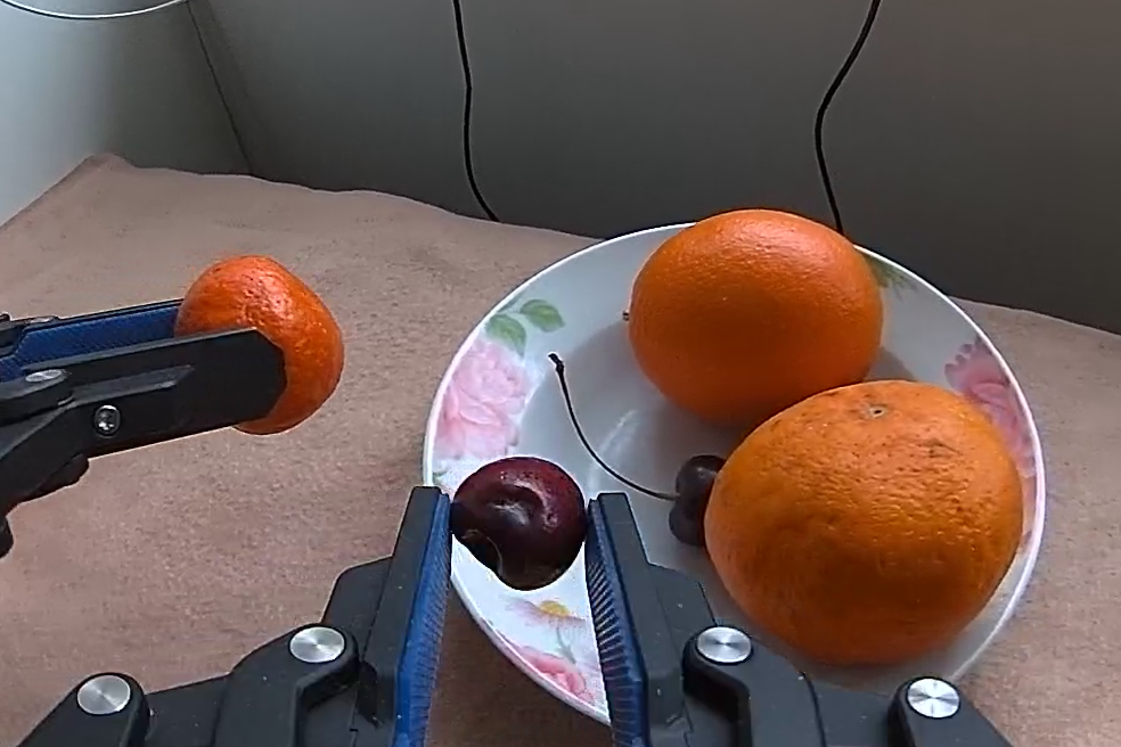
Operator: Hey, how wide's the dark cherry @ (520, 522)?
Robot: 2.3 centimeters
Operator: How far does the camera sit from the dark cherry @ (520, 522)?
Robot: 11.3 centimeters
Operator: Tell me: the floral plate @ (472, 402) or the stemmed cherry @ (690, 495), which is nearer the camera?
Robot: The stemmed cherry
